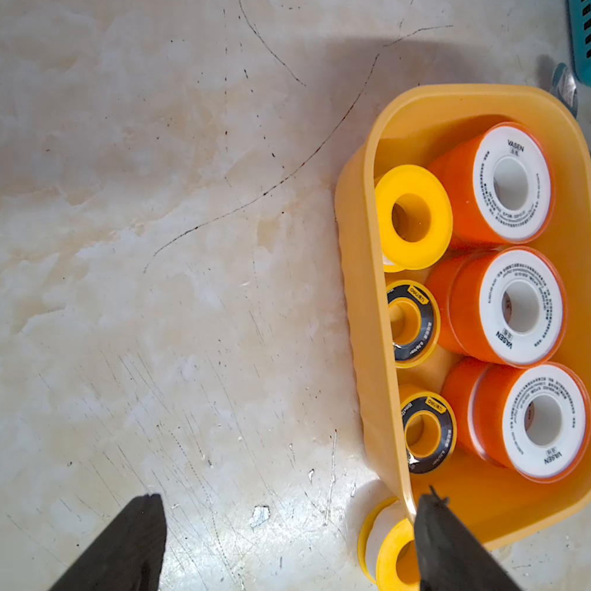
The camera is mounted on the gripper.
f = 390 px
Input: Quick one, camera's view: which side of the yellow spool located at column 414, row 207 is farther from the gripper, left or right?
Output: right
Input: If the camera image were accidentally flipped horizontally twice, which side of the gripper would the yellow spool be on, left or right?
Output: right
